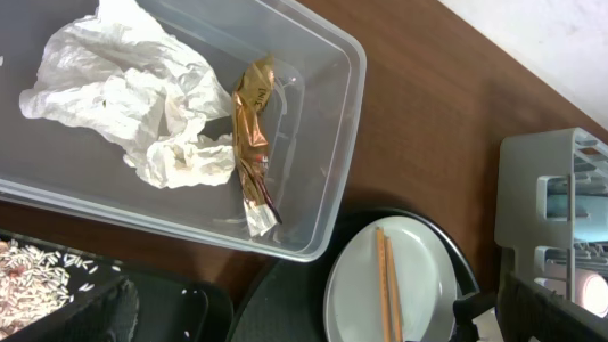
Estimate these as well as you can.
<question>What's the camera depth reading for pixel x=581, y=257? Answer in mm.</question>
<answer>570</answer>
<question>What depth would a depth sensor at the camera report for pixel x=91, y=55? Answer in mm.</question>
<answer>277</answer>
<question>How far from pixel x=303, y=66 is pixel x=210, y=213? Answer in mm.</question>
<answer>167</answer>
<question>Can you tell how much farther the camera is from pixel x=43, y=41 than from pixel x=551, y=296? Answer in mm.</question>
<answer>212</answer>
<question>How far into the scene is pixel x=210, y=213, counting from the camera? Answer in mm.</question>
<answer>334</answer>
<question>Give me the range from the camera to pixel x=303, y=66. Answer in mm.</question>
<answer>365</answer>
